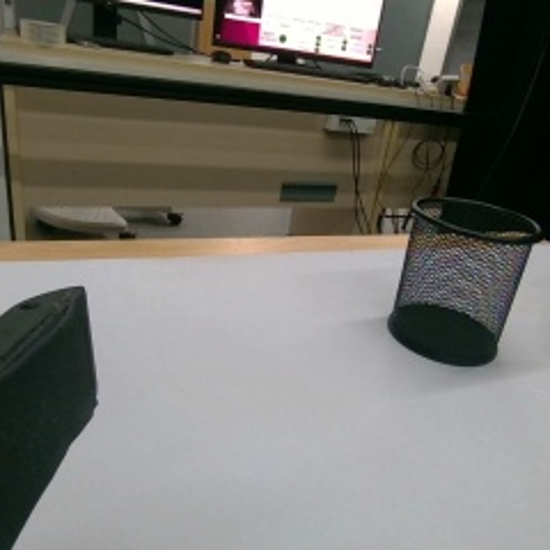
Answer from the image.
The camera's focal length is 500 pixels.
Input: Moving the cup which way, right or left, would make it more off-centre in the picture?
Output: Right
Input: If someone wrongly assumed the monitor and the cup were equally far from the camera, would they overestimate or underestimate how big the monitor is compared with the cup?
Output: Underestimate
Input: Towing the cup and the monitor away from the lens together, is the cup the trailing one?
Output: Yes
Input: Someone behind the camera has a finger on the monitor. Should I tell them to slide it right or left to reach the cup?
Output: Right
